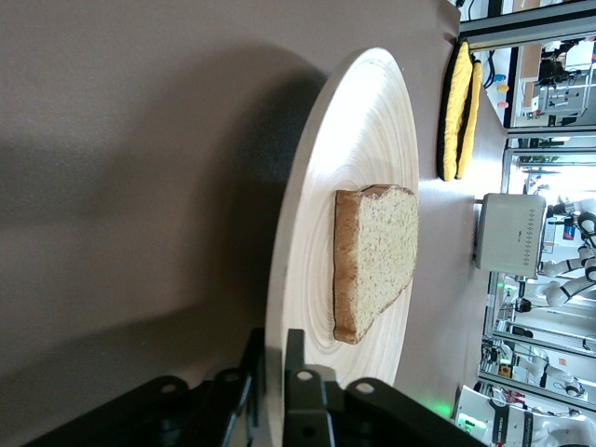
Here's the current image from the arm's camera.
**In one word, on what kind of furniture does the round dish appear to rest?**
Table

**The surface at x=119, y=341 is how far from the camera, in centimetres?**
15.4 centimetres from the camera.

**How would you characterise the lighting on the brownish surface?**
The surface is unevenly lit, with dark, soft-edged shadows across part of it.

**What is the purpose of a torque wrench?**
A torque wrench is used to tighten a fastener to a specified torque.

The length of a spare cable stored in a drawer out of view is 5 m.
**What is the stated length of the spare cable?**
The stated length of the spare cable is 5 m.

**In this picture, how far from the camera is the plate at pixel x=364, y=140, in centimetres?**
27.1 centimetres.

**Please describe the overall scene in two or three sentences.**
A slice of bread lies on a round, pale dish with a wood-like grain, and a black gripper reaches in from the edge of the view. A yellow and black padded item and a white box-shaped device sit farther back on the same brownish surface. Beyond them are metal-framed panels and white robotic arms in what appears to be a laboratory or workshop.

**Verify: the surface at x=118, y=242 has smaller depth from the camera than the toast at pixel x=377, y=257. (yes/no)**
yes

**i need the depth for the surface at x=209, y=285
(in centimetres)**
Looks like 19.5 centimetres.

